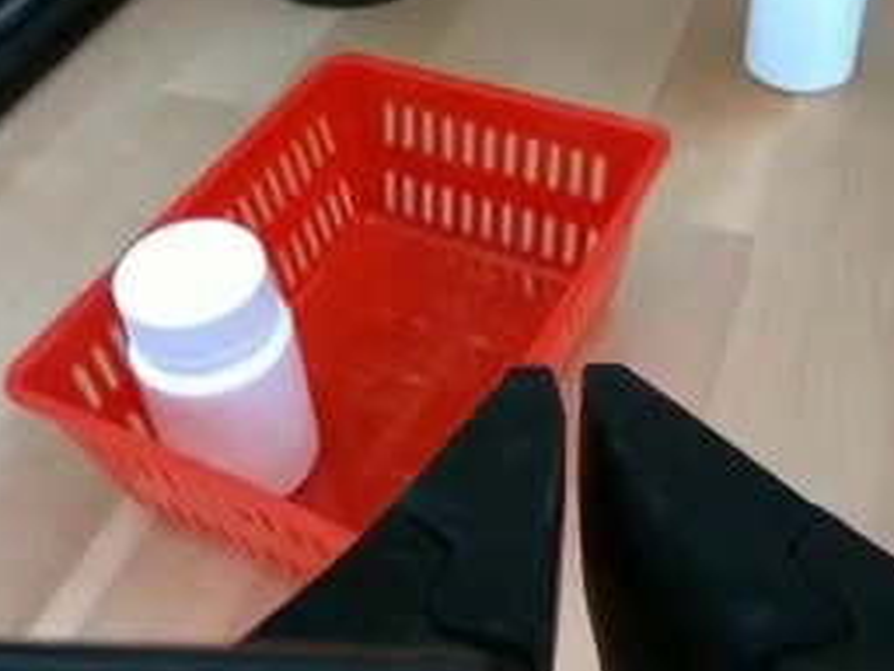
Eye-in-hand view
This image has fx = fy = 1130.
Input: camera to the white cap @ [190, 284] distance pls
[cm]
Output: about 25.8cm
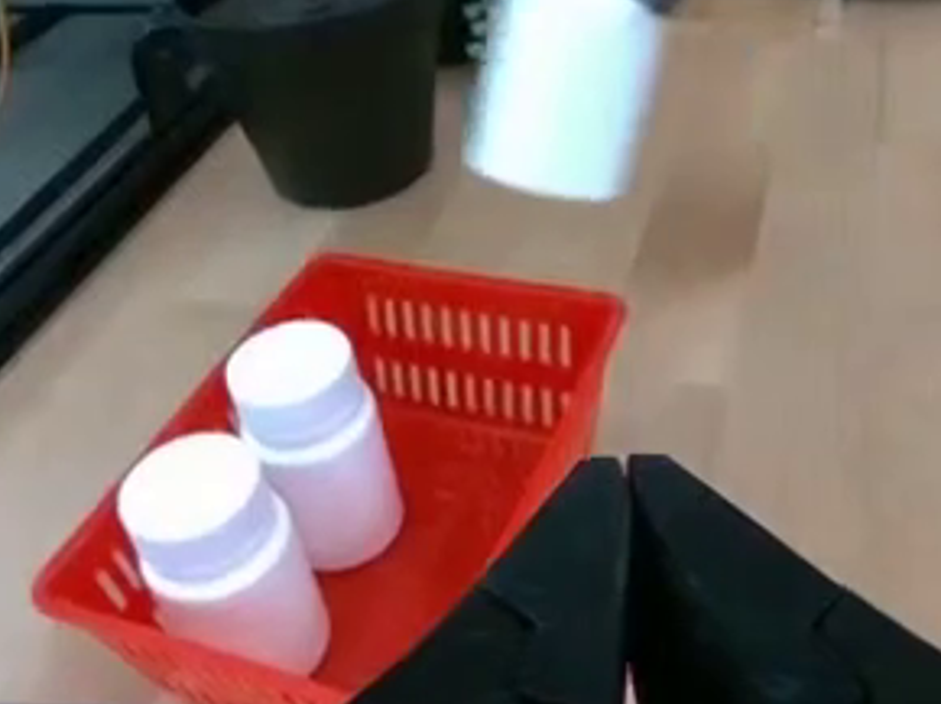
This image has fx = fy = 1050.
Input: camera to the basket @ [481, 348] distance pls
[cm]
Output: about 34.8cm
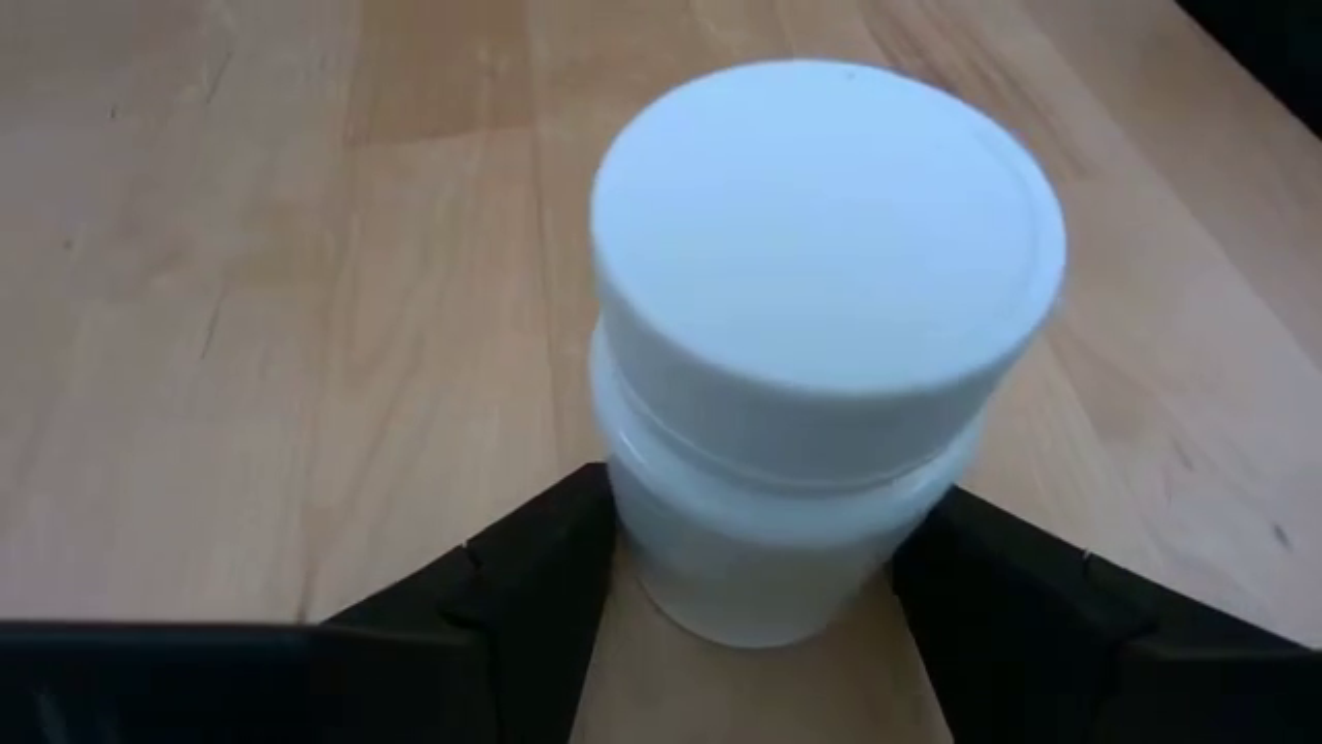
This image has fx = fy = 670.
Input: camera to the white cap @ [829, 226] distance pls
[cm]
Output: about 5.7cm
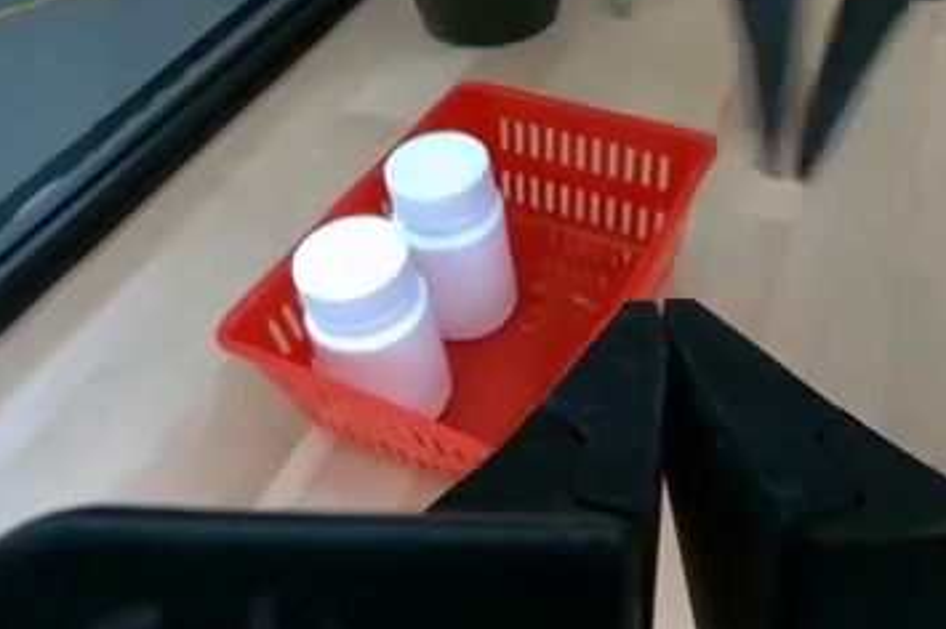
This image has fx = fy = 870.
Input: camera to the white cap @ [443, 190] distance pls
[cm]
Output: about 28.2cm
